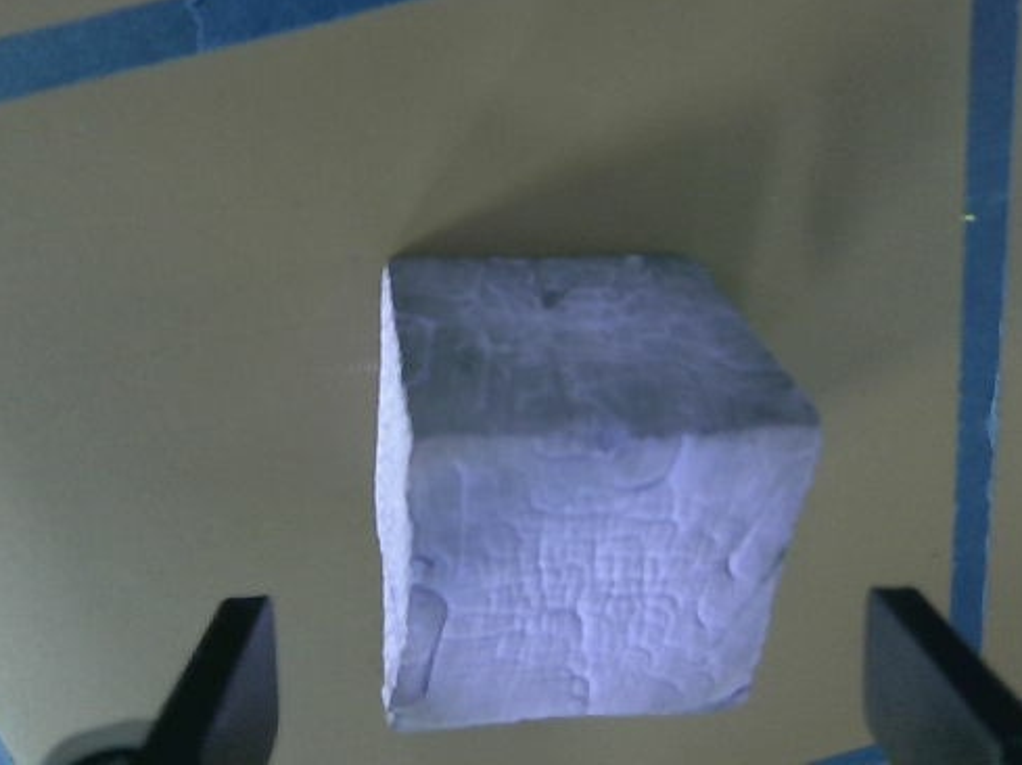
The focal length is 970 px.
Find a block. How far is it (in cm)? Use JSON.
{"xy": [575, 483], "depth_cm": 13.9}
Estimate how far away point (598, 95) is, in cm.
17.9
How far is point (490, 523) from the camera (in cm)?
14.0
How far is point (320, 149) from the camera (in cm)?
17.4
